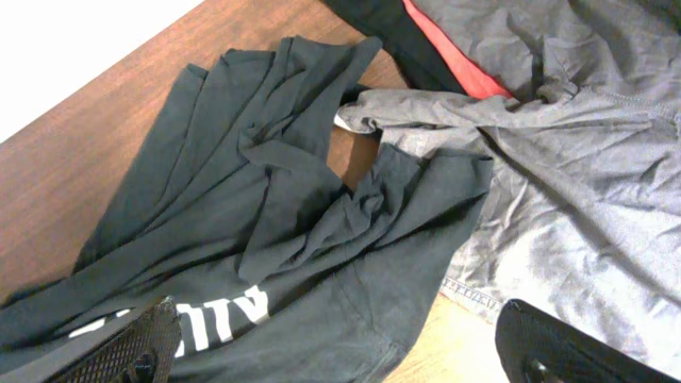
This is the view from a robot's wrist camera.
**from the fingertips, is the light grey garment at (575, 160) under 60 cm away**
Yes

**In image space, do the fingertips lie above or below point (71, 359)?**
Above

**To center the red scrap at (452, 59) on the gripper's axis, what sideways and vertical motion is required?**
12.7 cm to the right, then 4.5 cm up

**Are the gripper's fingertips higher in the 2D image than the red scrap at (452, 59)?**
No

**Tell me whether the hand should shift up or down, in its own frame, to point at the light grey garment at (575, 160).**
Down

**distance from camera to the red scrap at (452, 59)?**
Approximately 38.6 cm

